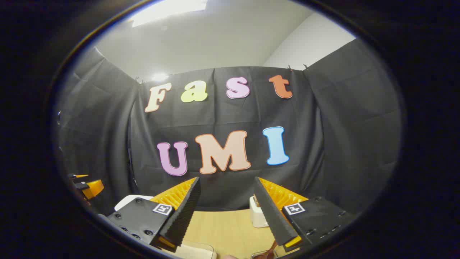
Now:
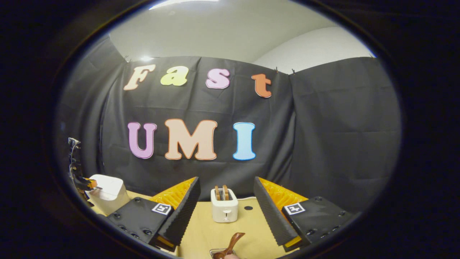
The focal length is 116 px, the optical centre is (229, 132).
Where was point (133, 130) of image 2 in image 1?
[163, 150]
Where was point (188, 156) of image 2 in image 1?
[223, 168]
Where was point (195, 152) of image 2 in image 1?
[229, 164]
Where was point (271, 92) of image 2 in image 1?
[291, 92]
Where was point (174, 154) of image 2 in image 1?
[209, 168]
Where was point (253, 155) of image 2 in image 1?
[286, 158]
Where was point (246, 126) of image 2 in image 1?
[275, 130]
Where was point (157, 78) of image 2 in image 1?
[176, 96]
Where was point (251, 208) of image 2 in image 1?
hidden
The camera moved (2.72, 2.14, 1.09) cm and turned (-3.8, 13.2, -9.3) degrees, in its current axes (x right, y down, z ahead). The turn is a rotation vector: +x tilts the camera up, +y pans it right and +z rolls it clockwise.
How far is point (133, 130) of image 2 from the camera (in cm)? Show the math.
Same point in image 1: (163, 150)
Lens distortion: too large to triangulate
Depth by eye ≈ 65.5 cm
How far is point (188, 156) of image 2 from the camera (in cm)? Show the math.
Same point in image 1: (223, 168)
Lens distortion: too large to triangulate
Depth by eye ≈ 73.6 cm
